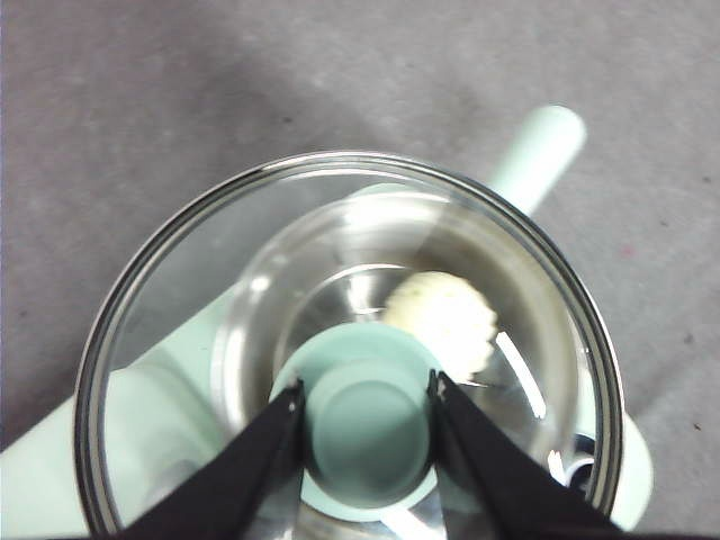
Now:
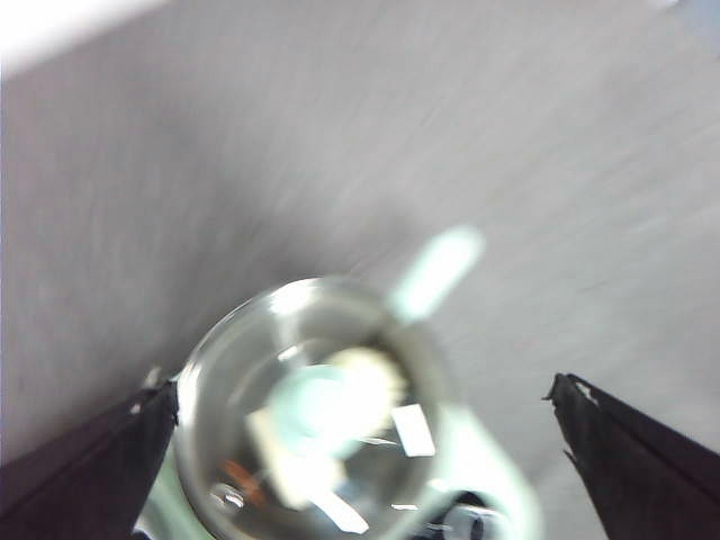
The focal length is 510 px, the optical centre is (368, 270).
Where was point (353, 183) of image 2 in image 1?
[406, 53]
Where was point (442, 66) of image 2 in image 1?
out of view
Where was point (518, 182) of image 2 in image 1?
[617, 45]
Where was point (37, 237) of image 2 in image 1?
[22, 137]
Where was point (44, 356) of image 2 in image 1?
[47, 281]
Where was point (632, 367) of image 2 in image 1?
out of view
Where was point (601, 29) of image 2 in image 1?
out of view
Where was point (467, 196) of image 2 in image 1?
[552, 65]
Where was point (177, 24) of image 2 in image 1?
out of view
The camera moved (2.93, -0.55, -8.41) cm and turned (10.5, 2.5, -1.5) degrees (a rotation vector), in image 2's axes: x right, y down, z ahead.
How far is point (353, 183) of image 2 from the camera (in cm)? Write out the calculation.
In image 1: (406, 53)
Lens distortion: small
Corrected for the turn = (406, 53) rotated by (-10.5, -2.5, 1.5) degrees = (386, 158)
Disparity in x = 386 - 353 = 33 px
Pixels from centre = 386 - 368 = 18 px
Depth = (focal length * move right - pixels from centre * move ahead) / disparity = (510 * 2.93 - 18 * (-8.41)) / 33 = (1494.3 - (-151.38)) / 33 = 1645.68 / 33 = 49.9 cm
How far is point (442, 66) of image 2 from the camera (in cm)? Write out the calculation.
In image 1: out of view, so can't triangulate
Depth by eye ≈ 56.4 cm
